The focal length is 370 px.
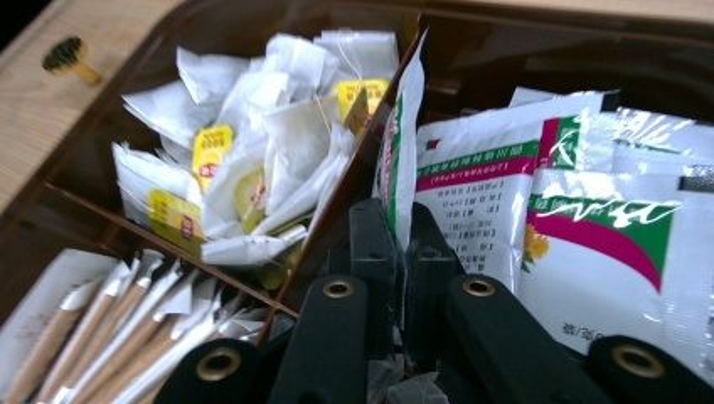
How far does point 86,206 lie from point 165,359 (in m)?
0.09

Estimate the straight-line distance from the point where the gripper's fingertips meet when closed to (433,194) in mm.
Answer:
39

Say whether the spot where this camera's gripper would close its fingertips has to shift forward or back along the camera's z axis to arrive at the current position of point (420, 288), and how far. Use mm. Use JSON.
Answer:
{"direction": "back", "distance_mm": 38}

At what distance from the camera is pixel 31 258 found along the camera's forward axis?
0.502 ft

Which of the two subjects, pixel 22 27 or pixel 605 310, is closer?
pixel 605 310

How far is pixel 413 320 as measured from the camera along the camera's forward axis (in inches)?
3.00

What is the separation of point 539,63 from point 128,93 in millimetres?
183

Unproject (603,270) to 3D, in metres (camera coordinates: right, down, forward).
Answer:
(0.070, 0.019, 0.103)

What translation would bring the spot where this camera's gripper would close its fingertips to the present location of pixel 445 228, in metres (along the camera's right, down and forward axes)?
(0.023, 0.003, 0.019)

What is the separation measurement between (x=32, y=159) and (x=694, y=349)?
0.36m

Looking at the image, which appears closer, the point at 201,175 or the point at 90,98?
the point at 201,175

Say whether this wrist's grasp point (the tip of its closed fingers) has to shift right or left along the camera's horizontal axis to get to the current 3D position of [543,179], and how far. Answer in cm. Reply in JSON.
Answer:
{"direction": "right", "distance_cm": 5.3}

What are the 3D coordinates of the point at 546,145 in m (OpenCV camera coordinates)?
(0.066, -0.019, 0.127)

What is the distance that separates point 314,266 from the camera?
4.97 inches

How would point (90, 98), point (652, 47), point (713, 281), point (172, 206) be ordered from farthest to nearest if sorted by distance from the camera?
point (90, 98), point (172, 206), point (652, 47), point (713, 281)

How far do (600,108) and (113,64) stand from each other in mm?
318

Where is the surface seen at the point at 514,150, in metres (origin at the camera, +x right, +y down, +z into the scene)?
(0.055, -0.018, 0.126)

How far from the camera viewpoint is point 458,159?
0.476 ft

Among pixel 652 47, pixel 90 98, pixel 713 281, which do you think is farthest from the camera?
pixel 90 98

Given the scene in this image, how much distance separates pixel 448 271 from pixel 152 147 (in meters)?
0.17

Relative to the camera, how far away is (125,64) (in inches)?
6.75

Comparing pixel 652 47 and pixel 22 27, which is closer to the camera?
pixel 652 47

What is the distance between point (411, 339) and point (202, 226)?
9.2cm

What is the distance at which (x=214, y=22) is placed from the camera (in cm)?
18.8

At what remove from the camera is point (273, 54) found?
0.580 ft

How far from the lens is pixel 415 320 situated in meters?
0.08

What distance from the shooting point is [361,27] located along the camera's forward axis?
0.17 metres
